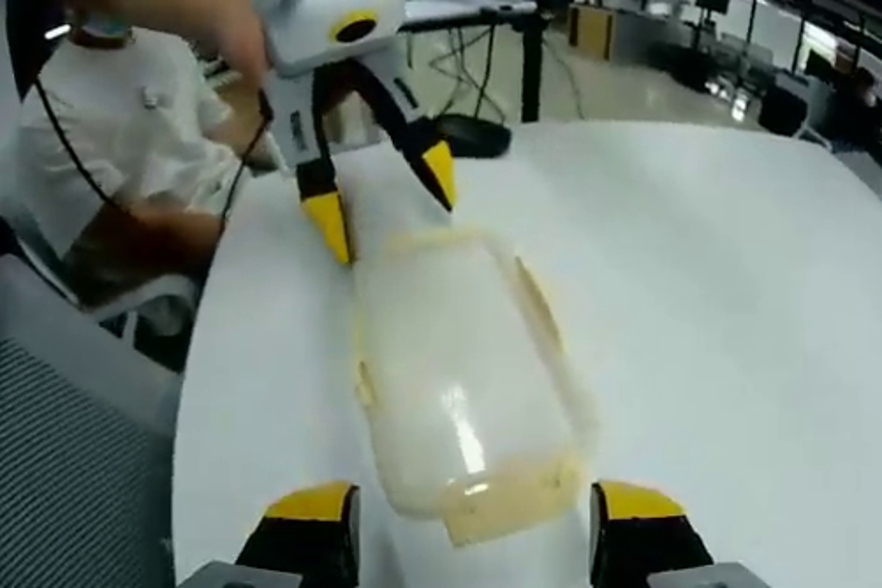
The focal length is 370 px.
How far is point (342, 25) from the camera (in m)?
0.149
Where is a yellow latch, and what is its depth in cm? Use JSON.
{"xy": [509, 502], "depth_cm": 16.1}
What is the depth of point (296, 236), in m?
0.293
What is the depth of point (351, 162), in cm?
37.4
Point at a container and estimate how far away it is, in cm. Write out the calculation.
Pixel: (465, 388)
Endpoints: (363, 407), (566, 357)
Span in pixels = sqrt((566 - 363)^2 + (407 - 357)^2) = 209 px
Physical span ≈ 11.9 cm
Depth = focal length * physical span / span in pixels = 370 * 11.9 / 209 = 21.1 cm
